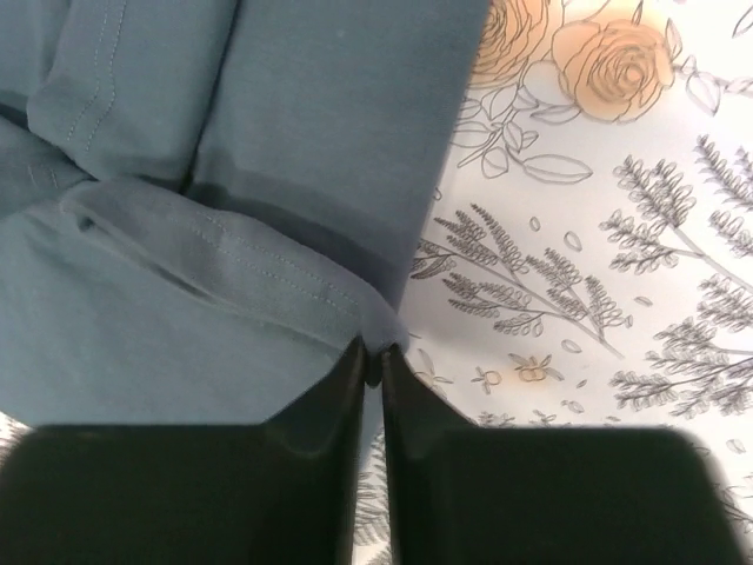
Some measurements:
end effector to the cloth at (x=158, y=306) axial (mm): 37
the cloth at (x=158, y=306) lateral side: left
